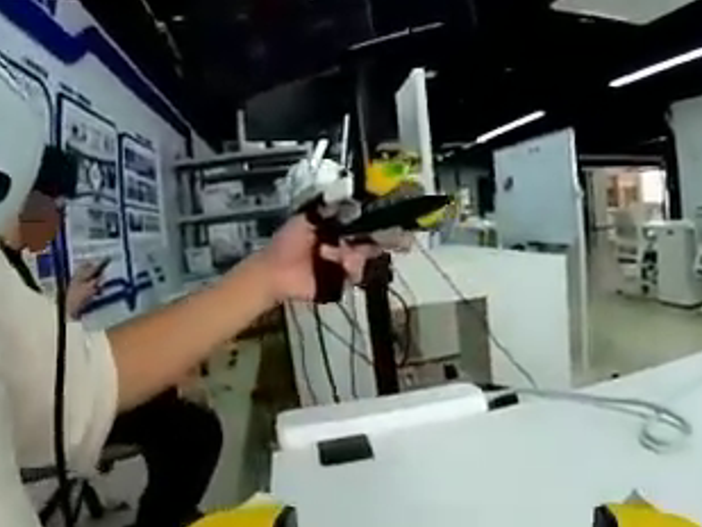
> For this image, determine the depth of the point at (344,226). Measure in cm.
It's about 52.1 centimeters away.
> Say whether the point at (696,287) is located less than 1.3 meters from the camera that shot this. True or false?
false
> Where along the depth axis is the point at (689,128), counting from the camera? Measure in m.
Depth: 4.250 meters.
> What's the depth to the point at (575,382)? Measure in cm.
It's roughly 217.9 centimeters from the lens.
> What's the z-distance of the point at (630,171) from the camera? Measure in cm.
The point at (630,171) sits about 443.0 centimeters away.
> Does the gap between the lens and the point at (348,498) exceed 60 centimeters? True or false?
false
